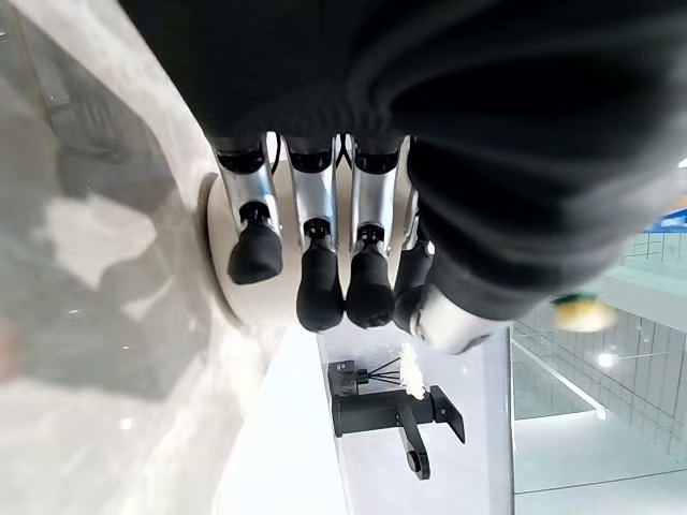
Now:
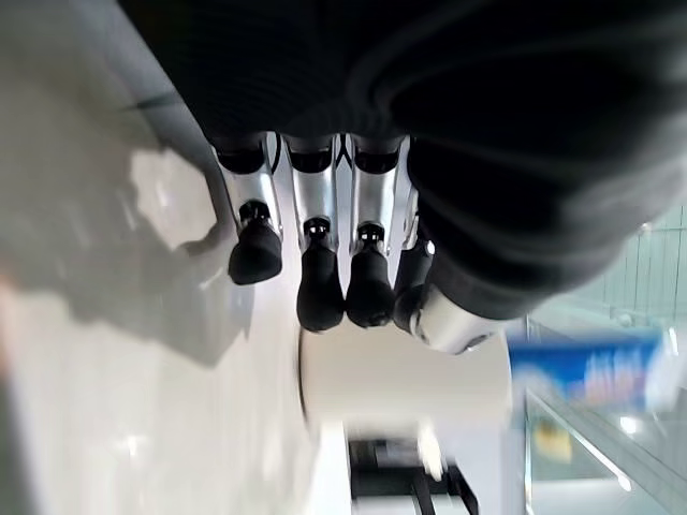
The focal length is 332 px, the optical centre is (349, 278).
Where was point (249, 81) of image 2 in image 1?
on the gripper
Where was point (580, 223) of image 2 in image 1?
on the gripper
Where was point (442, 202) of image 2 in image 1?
on the gripper
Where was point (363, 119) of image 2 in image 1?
on the gripper
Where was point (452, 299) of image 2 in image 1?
on the gripper
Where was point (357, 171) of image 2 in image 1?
on the gripper
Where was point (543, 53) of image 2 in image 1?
on the gripper
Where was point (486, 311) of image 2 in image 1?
on the gripper
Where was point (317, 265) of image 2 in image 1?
on the gripper
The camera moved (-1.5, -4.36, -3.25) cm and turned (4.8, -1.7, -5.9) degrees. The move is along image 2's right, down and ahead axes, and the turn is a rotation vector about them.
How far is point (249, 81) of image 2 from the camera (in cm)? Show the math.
Match in image 1: it moves with the camera, so can't triangulate
Depth ≈ 6.3 cm
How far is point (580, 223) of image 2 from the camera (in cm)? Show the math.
Match in image 1: it moves with the camera, so can't triangulate
Depth ≈ 5.3 cm
